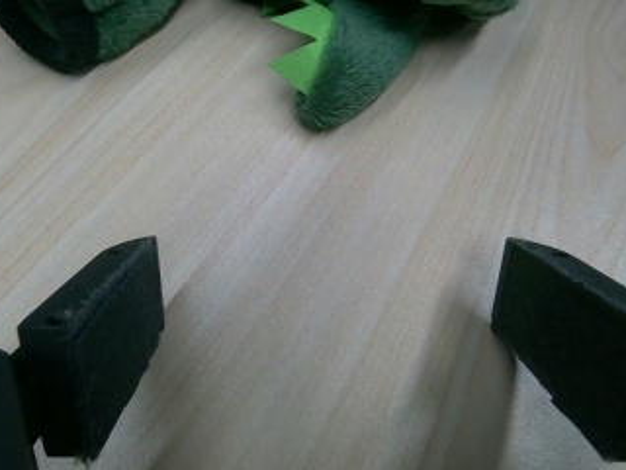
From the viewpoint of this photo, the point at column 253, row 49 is 15 cm away.
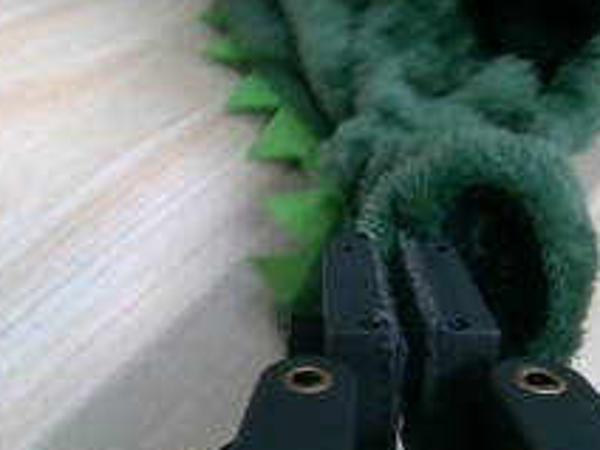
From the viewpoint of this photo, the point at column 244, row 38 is 21 cm away.
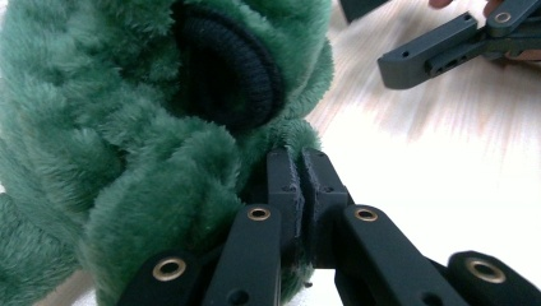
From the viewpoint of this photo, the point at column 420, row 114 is 16 cm away.
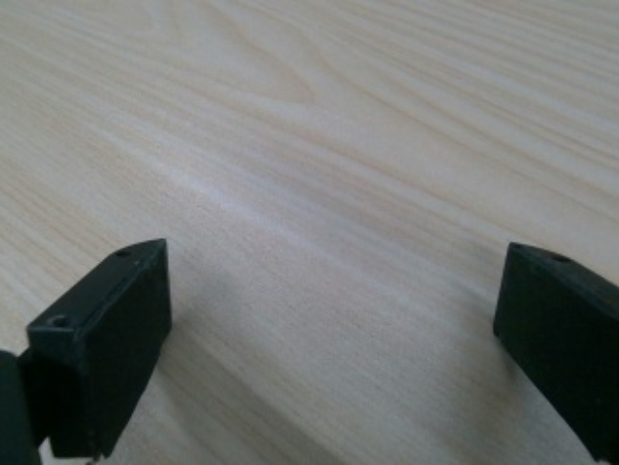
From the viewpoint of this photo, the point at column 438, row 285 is 11 cm away.
